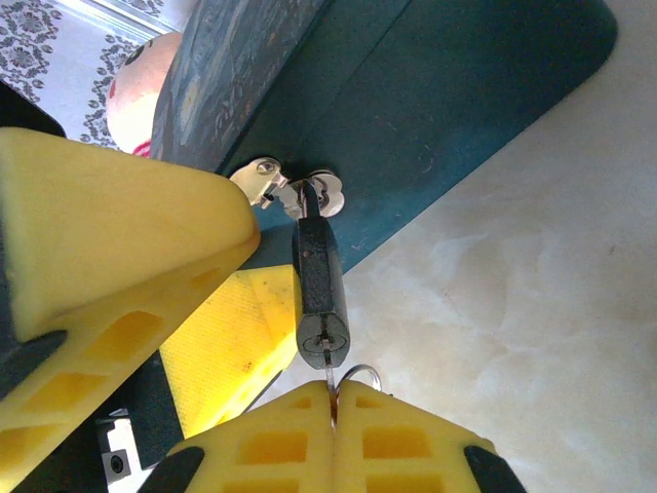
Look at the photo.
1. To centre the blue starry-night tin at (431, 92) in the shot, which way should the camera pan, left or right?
Right.
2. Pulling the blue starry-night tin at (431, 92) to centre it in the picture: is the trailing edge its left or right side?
Right.
